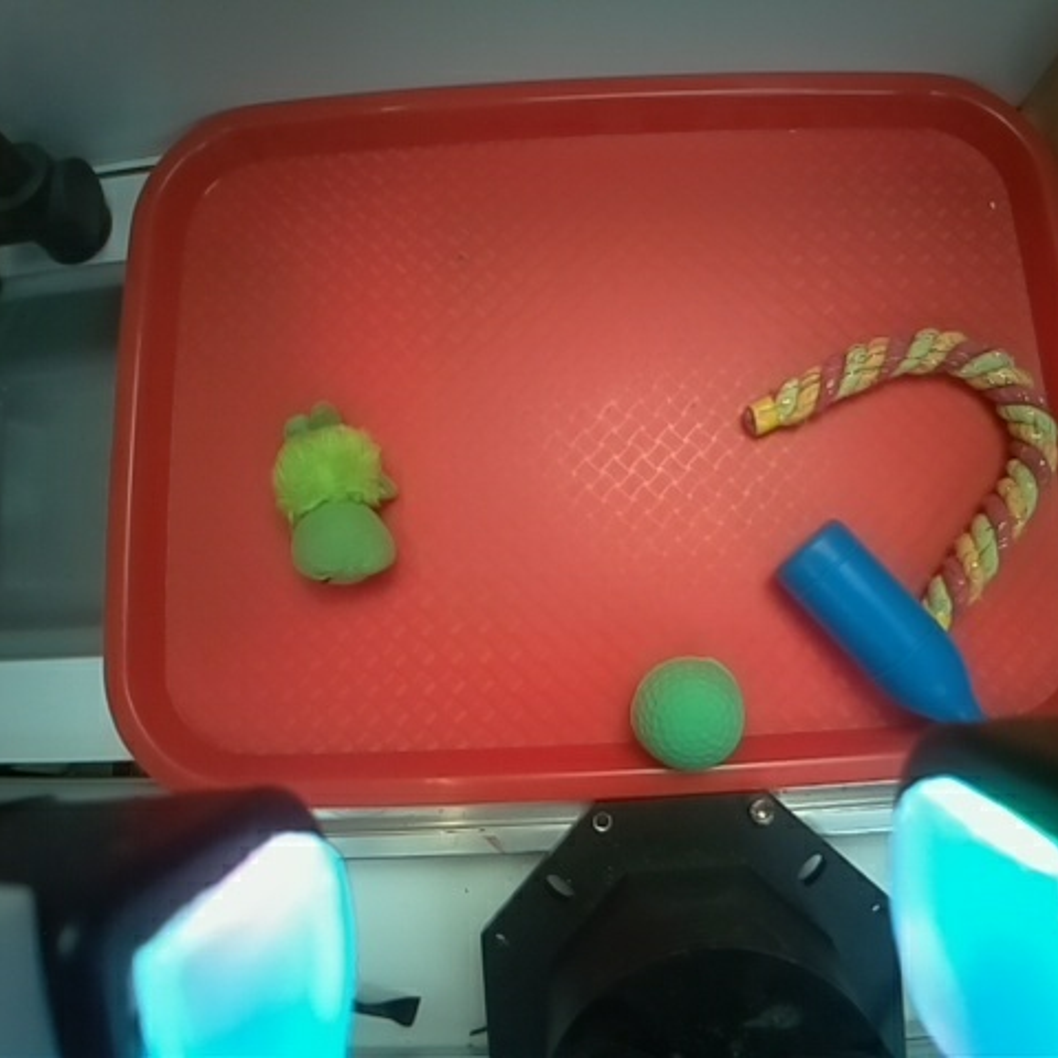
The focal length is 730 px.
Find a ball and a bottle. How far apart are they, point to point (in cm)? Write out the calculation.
Ball: pixel (688, 713), depth: about 25.3 cm
Bottle: pixel (871, 620), depth: about 26.1 cm
Gap across the image: about 7.4 cm
Depth gap = 26.1 - 25.3 = 0.8 cm
Straight-line distance = sqrt(gap across the image^2 + depth gap^2) = sqrt(7.4^2 + 0.8^2) = 7.4 cm
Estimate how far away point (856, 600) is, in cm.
26.3
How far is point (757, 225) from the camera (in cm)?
31.5
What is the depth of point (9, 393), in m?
0.307
